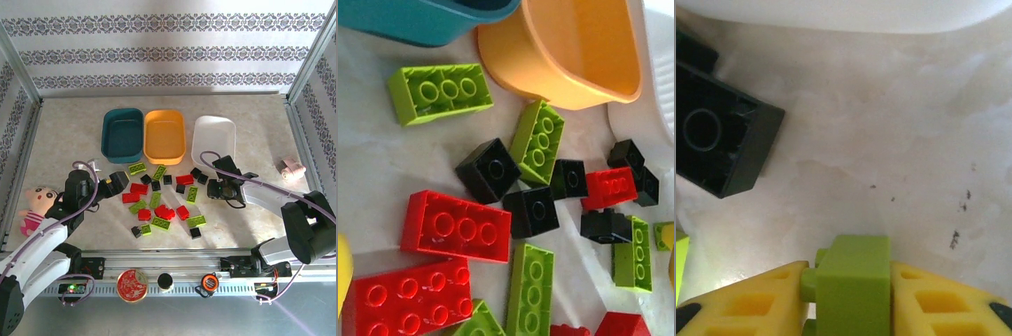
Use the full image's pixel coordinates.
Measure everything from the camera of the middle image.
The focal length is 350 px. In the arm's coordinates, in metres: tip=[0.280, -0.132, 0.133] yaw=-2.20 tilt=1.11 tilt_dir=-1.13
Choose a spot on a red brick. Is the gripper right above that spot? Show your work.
Red brick: at (460, 225)
Where the gripper would land: (342, 269)
Gap right in the picture ≈ 0.056 m
Gap up in the picture ≈ 0.026 m
Picture right, in the arm's axes = (cos(yaw), sin(yaw)) = (cos(-2.20), sin(-2.20)) = (-0.589, -0.808)
Picture up, in the arm's axes = (-sin(yaw), cos(yaw)) = (0.808, -0.589)
Move = gap right × picture right + gap up × picture up = 0.056 × (-0.589, -0.808) + 0.026 × (0.808, -0.589) = (-0.012, -0.061) m
New position = tip + move = (0.280, -0.132) + (-0.012, -0.061) = (0.268, -0.193) m
Distance to move = √((-0.012)² + (-0.061)²) = 0.062 m
Lined up (within 0.02 m)? 0.062 ≥ 0.02, so no
